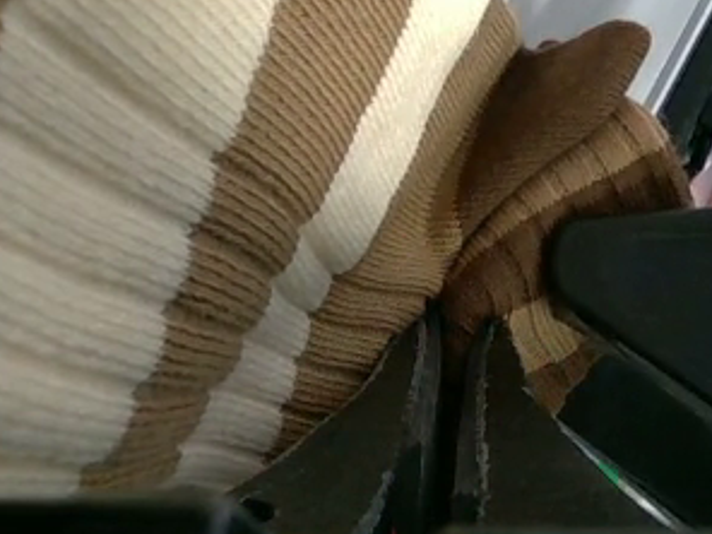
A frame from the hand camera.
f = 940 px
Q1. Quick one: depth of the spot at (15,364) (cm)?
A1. Judging by eye, the spot at (15,364) is 6.8 cm from the camera.

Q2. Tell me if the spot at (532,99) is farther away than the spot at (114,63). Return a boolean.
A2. True

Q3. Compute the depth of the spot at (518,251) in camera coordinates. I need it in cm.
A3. The spot at (518,251) lies at roughly 14.6 cm from the camera.

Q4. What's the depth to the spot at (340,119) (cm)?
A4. Along the camera's viewing axis, the spot at (340,119) is 9.3 cm out.

